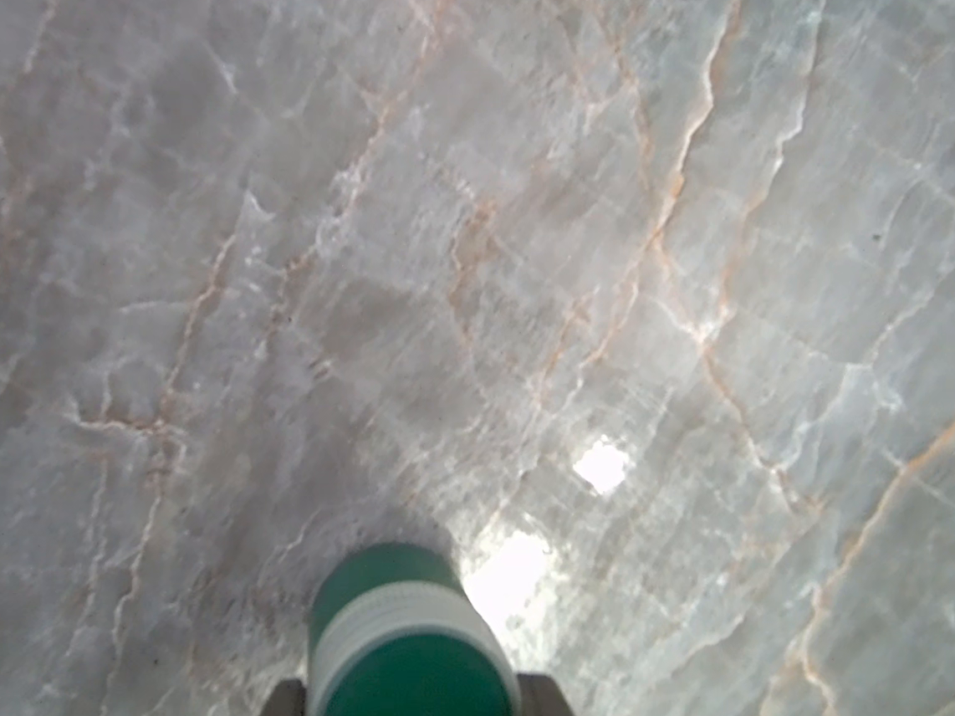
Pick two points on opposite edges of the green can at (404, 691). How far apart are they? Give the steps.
Real size ≈ 3.0 cm
Opposite edges: (308, 691), (518, 691)
Size in pixels = 518 − 308 = 210 px
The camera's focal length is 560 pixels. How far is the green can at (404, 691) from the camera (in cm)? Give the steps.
Distance from the camera = focal length × real size / size in pixels = 560 × 3.0 / 210 = 8.0 cm
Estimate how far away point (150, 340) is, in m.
0.103
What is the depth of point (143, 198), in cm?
10.0
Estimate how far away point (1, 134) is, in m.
0.096
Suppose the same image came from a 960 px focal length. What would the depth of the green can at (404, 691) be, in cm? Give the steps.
Distance from the camera = focal length × real size / size in pixels = 960 × 3.0 / 210 = 13.7 cm
